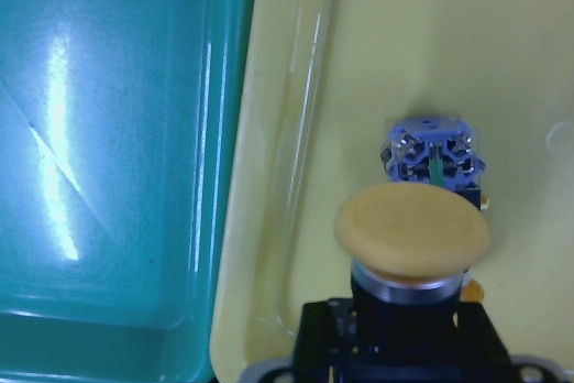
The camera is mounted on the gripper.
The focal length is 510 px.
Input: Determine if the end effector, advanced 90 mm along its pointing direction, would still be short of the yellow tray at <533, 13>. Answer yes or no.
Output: no
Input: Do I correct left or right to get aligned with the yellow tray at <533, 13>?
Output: right
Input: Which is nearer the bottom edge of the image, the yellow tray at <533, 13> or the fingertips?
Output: the fingertips
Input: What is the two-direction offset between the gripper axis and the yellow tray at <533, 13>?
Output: right by 59 mm, up by 106 mm
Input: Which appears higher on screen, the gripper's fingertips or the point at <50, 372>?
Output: the gripper's fingertips
